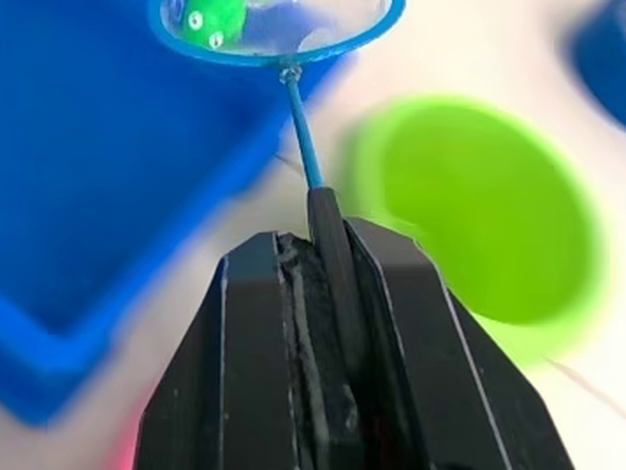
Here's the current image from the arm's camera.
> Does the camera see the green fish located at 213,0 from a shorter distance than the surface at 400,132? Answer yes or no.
Yes
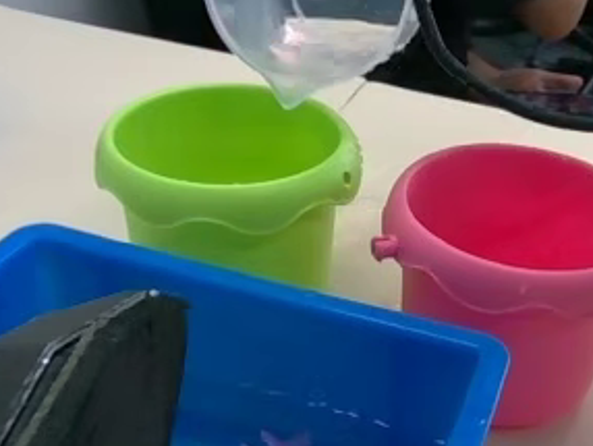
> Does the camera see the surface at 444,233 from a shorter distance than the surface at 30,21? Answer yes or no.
Yes
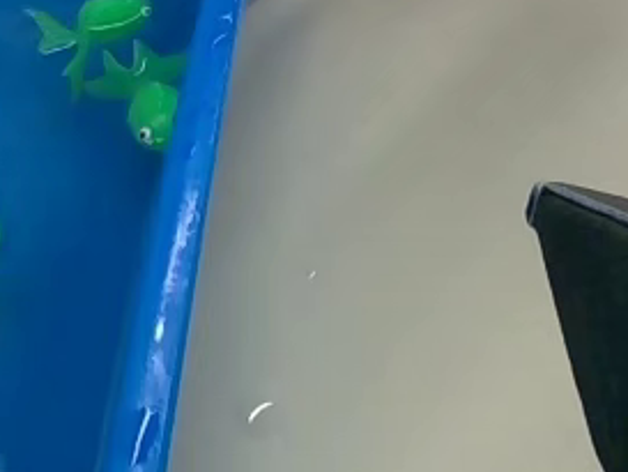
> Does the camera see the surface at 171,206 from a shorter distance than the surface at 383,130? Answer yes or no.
Yes
